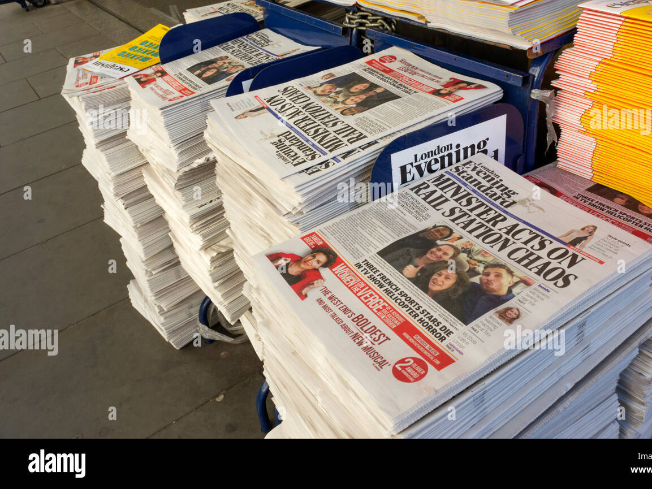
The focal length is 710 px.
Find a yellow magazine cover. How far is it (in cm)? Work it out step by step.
Location: (130, 55)
Endpoints: (87, 70), (169, 29)
Size in the image = √((169 - 87)² + (70 - 29)²) = 92 px
Actual size ≈ 17.6 cm
Depth = focal length × actual size / size in the image = 710 × 17.6 / 92 = 135.8 cm
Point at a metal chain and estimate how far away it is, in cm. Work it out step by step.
Location: (367, 21)
Endpoints: (345, 18), (394, 25)
Size in the image = √((394 - 345)² + (25 - 18)²) = 49 px
Actual size ≈ 8.8 cm
Depth = focal length × actual size / size in the image = 710 × 8.8 / 49 = 127.5 cm
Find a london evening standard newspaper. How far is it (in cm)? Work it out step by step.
Location: (457, 322)
Endpoints: (298, 322), (637, 237)
Size in the image = √((637 - 298)² + (322 - 237)²) = 349 px
Actual size ≈ 38.0 cm
Depth = focal length × actual size / size in the image = 710 × 38.0 / 349 = 77.3 cm
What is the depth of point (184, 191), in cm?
119.7
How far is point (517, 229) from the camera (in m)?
0.838
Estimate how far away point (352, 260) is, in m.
0.814
